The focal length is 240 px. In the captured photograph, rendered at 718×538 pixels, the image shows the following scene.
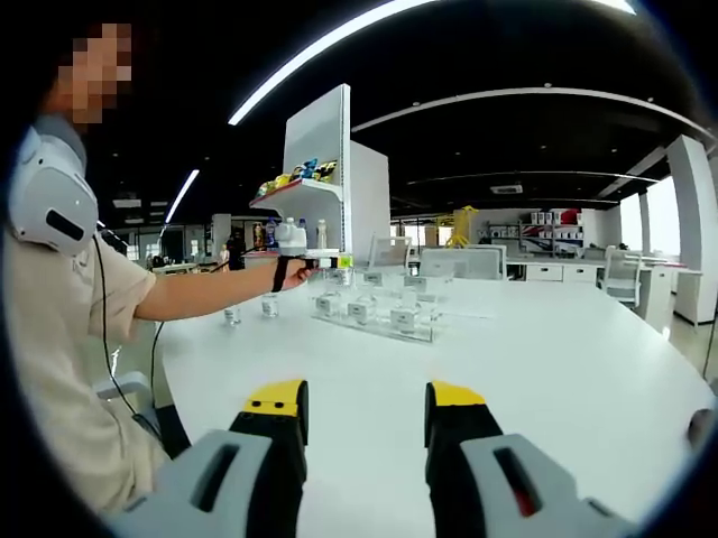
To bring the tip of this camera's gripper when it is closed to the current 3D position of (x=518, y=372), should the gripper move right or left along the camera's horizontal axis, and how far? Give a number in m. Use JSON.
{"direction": "right", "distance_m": 0.201}

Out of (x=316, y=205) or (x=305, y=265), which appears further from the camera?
(x=316, y=205)

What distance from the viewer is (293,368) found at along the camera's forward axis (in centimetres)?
32.2

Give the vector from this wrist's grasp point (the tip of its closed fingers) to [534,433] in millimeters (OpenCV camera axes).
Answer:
(149, 101, 15)

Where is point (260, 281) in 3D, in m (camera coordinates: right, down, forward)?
(-0.233, 0.026, 0.482)

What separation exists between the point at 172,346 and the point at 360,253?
309.2cm

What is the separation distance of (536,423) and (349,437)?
190 mm

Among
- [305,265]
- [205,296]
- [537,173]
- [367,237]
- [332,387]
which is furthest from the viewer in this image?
[537,173]

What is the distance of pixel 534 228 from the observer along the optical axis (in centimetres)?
520.2

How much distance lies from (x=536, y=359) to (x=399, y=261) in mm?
2120

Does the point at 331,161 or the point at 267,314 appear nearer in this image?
the point at 267,314

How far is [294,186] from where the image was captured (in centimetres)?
116.8

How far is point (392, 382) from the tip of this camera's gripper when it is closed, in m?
0.18

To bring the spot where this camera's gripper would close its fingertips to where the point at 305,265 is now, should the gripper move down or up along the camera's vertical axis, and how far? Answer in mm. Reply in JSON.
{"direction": "up", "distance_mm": 67}

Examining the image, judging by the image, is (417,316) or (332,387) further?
(417,316)

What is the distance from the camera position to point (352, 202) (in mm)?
3243

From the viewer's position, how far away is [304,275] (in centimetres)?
55.4

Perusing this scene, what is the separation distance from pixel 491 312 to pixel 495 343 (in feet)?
0.70

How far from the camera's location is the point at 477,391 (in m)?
0.24

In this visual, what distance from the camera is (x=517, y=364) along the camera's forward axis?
0.917 feet

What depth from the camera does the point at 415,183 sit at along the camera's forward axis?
5.16 meters

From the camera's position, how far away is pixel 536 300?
611mm

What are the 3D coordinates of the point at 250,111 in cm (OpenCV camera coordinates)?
(-131.6, -179.4, 199.0)

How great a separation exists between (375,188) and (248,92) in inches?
94.57

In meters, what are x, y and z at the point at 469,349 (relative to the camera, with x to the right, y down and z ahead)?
(0.173, 0.134, 0.361)

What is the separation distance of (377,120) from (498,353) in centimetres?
341.3

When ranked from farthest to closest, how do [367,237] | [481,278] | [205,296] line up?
[367,237]
[481,278]
[205,296]
